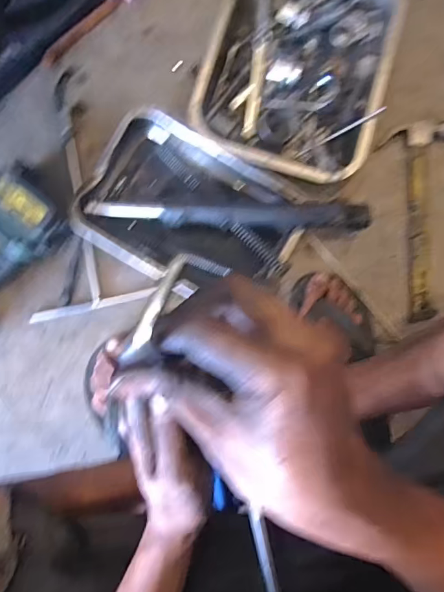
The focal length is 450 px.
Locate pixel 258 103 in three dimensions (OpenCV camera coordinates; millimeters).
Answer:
(58, -303, 692)

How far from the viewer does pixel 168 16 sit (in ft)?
2.373

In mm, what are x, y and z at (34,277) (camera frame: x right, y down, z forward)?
(-287, -29, 702)

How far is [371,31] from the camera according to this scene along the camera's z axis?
2.307ft

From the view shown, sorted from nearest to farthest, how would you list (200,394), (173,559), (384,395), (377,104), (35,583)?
(200,394) → (173,559) → (35,583) → (384,395) → (377,104)

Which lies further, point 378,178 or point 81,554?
point 378,178

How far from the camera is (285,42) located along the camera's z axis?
71.2 cm

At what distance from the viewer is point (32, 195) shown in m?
0.626

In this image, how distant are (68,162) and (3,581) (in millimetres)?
549

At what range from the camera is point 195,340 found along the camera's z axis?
0.179 metres

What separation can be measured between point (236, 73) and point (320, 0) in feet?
0.631

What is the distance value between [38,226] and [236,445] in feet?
1.736

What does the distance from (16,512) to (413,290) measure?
590 mm

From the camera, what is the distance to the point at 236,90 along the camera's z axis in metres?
0.689

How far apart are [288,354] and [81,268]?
577mm

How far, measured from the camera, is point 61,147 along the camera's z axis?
70.0 centimetres

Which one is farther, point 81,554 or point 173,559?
point 81,554

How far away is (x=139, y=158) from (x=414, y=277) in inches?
18.33

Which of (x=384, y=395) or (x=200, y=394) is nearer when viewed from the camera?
(x=200, y=394)

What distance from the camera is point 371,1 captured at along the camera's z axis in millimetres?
694

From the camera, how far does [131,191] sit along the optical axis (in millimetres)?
697

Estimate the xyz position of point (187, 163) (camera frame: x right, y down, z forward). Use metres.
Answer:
(-0.053, -0.206, 0.689)

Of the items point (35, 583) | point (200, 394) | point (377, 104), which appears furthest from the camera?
point (377, 104)
